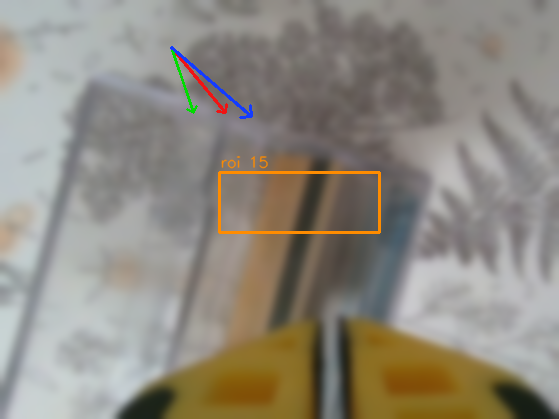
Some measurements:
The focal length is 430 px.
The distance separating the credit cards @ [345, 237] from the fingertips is 8.4 cm.
